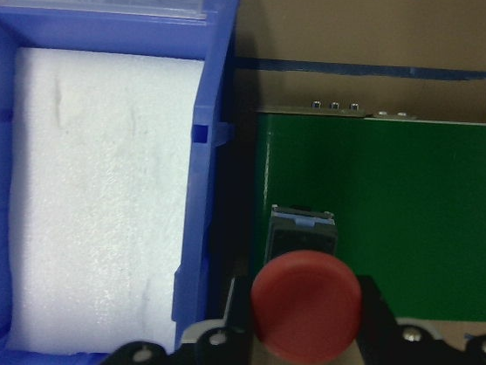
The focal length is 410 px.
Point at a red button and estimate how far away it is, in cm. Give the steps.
Pixel: (305, 294)
Endpoints: (252, 307), (360, 307)
Size in the image = 360 − 252 = 108 px
Real size ≈ 3.8 cm
Depth = focal length × real size ÷ size in the image = 410 × 3.8 ÷ 108 = 14.4 cm
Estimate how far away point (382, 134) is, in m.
0.326
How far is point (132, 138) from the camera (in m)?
0.355
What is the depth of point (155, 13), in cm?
31.8
